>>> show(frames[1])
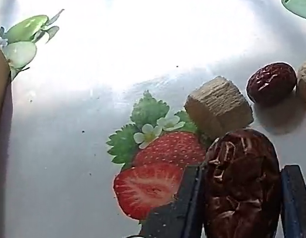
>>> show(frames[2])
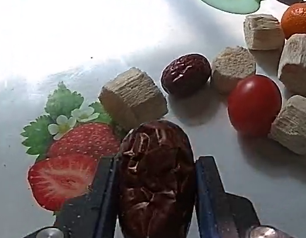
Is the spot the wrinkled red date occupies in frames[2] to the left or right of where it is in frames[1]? left
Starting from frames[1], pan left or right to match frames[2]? right
